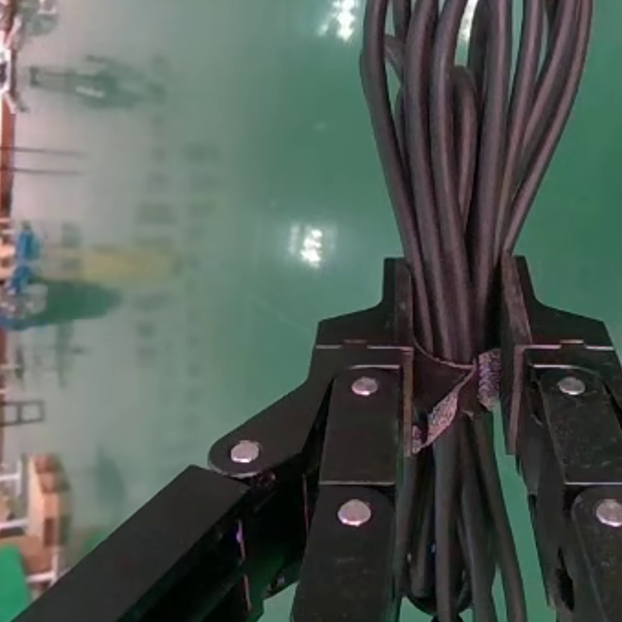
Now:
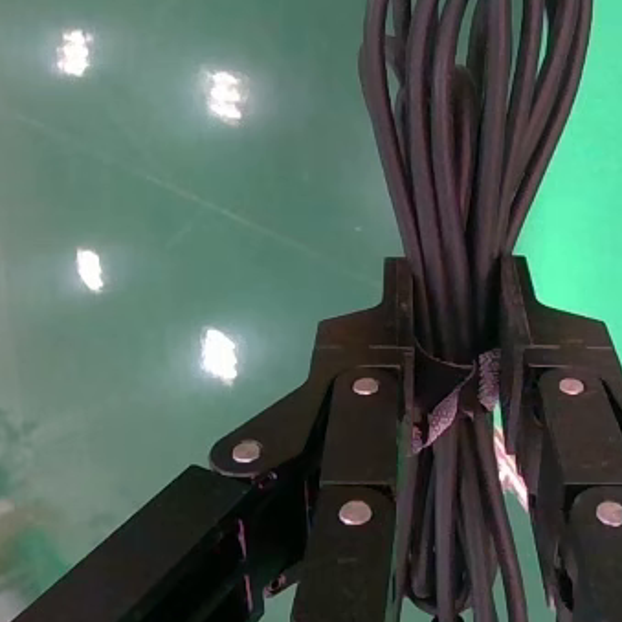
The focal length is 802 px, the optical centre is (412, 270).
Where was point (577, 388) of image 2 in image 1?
on the gripper
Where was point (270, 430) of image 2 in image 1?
on the gripper
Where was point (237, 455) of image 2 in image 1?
on the gripper
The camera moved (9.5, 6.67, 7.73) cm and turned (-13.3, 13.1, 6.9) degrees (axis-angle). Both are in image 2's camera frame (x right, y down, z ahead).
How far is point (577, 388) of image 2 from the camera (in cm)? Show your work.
Same point in image 1: it moves with the camera, so can't triangulate
Depth ≈ 12.0 cm
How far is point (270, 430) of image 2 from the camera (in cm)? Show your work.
Same point in image 1: it moves with the camera, so can't triangulate
Depth ≈ 11.5 cm
